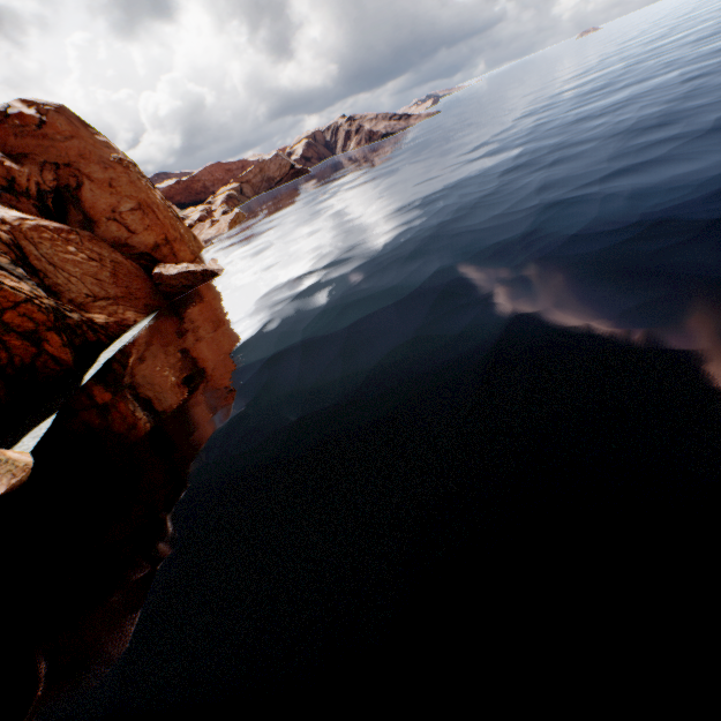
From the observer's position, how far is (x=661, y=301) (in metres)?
10.5

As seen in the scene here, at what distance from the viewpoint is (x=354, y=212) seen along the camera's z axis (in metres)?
36.3

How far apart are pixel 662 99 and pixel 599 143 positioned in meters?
10.2

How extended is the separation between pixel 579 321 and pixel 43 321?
2925 centimetres

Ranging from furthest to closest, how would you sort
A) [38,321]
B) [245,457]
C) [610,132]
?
[610,132] > [38,321] > [245,457]

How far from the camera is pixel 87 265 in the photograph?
98.6ft

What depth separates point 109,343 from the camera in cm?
2741

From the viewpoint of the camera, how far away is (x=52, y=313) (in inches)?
950

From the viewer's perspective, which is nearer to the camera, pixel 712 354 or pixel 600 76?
pixel 712 354

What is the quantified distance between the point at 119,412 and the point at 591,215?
2369 centimetres

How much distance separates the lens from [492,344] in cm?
1162

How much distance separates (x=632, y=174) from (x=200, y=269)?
32471mm

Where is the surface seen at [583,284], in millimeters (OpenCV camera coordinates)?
(7625, -2607, 12568)

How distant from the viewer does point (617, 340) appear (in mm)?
9842

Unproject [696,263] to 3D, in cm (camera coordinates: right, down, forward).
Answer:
(1036, -299, 1129)

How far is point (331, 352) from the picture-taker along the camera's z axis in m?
15.0

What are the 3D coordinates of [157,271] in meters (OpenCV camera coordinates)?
(-17.94, -7.85, 32.73)

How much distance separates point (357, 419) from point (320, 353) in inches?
195

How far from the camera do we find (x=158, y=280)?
1285 inches

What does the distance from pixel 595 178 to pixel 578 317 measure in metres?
14.3

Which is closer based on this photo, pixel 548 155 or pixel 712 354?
pixel 712 354

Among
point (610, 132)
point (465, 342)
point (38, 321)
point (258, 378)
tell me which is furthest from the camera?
point (610, 132)

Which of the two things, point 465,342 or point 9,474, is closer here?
point 465,342
